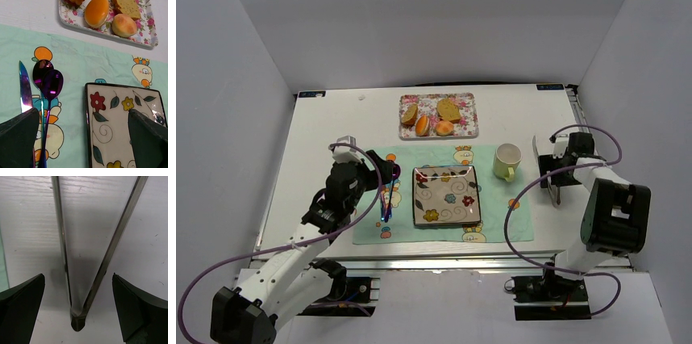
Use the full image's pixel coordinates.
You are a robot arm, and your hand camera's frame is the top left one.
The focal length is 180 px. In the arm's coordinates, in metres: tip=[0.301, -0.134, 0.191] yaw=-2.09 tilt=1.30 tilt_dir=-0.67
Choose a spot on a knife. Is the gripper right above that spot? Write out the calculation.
Knife: pixel (24, 89)
Spot straight below the gripper: (35, 136)
Error right in the picture ≈ -0.029 m
Error up in the picture ≈ 0.078 m
Picture right, in the arm's axes = (cos(yaw), sin(yaw)) = (cos(-2.09), sin(-2.09)) = (-0.496, -0.868)
Picture up, in the arm's axes = (-sin(yaw), cos(yaw)) = (0.868, -0.496)
Move = error right · picture right + error up · picture up = -0.029 · (-0.496, -0.868) + 0.078 · (0.868, -0.496) = (0.082, -0.014) m
Goal = tip + move = (0.301, -0.134) + (0.082, -0.014) = (0.383, -0.148) m
Distance to move = √(0.082² + (-0.014)²) = 0.083 m
Lined up (within 0.02 m)? 0.083 ≥ 0.02, so no
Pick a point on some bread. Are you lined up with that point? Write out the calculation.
Bread: pixel (96, 11)
Spot straight below the gripper: (35, 136)
Error right in the picture ≈ 0.087 m
Error up in the picture ≈ 0.265 m
Picture right, in the arm's axes = (cos(yaw), sin(yaw)) = (cos(-2.09), sin(-2.09)) = (-0.496, -0.868)
Picture up, in the arm's axes = (-sin(yaw), cos(yaw)) = (0.868, -0.496)
Move = error right · picture right + error up · picture up = 0.087 · (-0.496, -0.868) + 0.265 · (0.868, -0.496) = (0.187, -0.207) m
Goal = tip + move = (0.301, -0.134) + (0.187, -0.207) = (0.488, -0.341) m
Distance to move = √(0.187² + (-0.207)²) = 0.279 m
Lined up (within 0.02 m)? 0.279 ≥ 0.02, so no
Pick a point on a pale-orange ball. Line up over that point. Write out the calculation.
Pale-orange ball: pixel (124, 25)
Spot straight below the gripper: (35, 136)
Error right in the picture ≈ 0.164 m
Error up in the picture ≈ 0.261 m
Picture right, in the arm's axes = (cos(yaw), sin(yaw)) = (cos(-2.09), sin(-2.09)) = (-0.496, -0.868)
Picture up, in the arm's axes = (-sin(yaw), cos(yaw)) = (0.868, -0.496)
Move = error right · picture right + error up · picture up = 0.164 · (-0.496, -0.868) + 0.261 · (0.868, -0.496) = (0.145, -0.272) m
Goal = tip + move = (0.301, -0.134) + (0.145, -0.272) = (0.446, -0.406) m
Distance to move = √(0.145² + (-0.272)²) = 0.308 m
Lined up before moving (within 0.02 m)? 0.308 ≥ 0.02, so no
